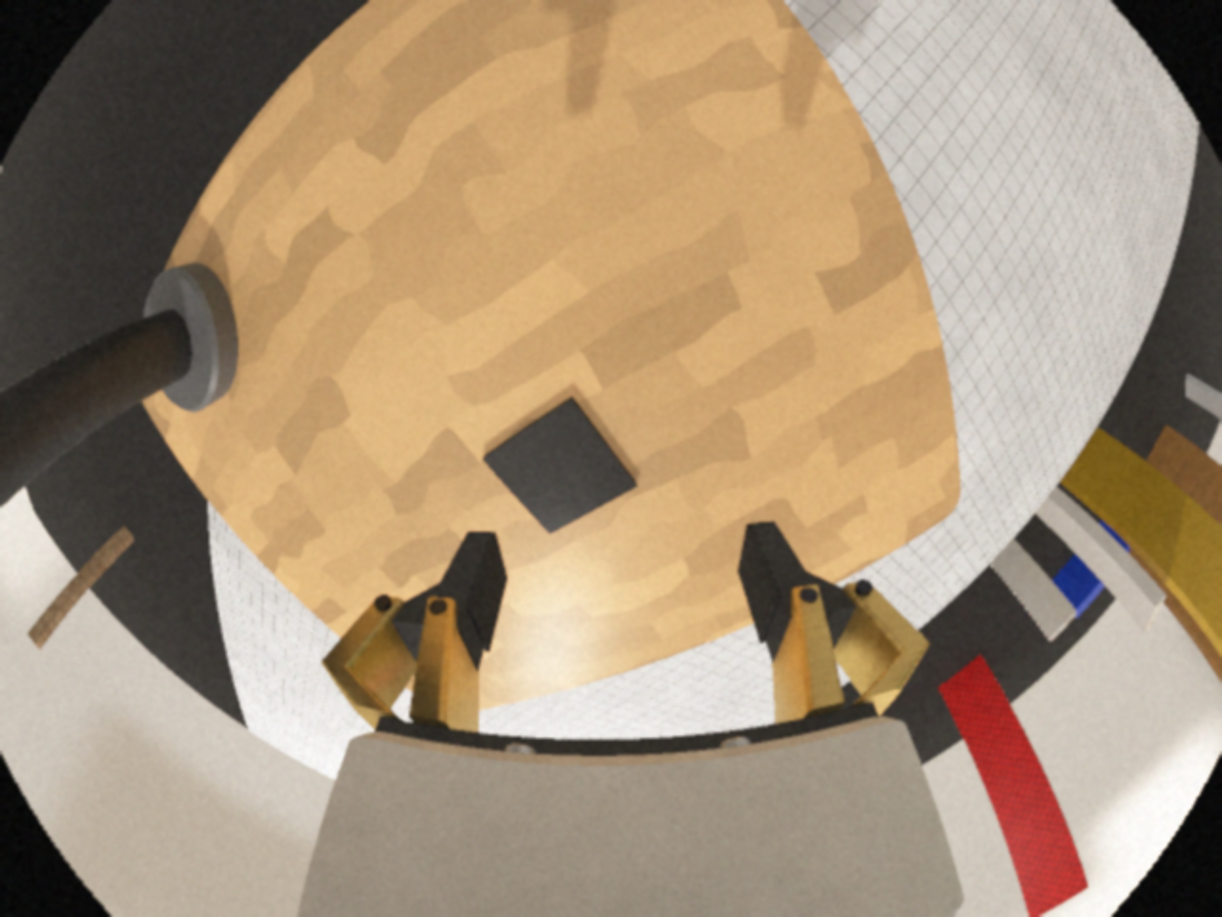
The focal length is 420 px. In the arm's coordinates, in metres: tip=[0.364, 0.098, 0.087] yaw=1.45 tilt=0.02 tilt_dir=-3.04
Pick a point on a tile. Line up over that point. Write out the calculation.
Tile: at (560, 467)
Going straight down, the gripper lands at: (618, 428)
Offset right in the picture ~ -0.028 m
Offset up in the picture ~ -0.018 m
Picture right, in the arm's axes = (cos(yaw), sin(yaw)) = (cos(1.45), sin(1.45)) = (0.121, 0.993)
Picture up, in the arm's axes = (-sin(yaw), cos(yaw)) = (-0.993, 0.121)
Move = offset right * picture right + offset up * picture up = -0.028 * (0.121, 0.993) + (-0.018) * (-0.993, 0.121) = (0.014, -0.030) m
New position = tip + move = (0.364, 0.098) + (0.014, -0.030) = (0.378, 0.068) m
Distance to move = sqrt(0.014**2 + (-0.030)**2) = 0.033 m
Lined up to begin with (within 0.02 m)? 0.033 >= 0.02, so no
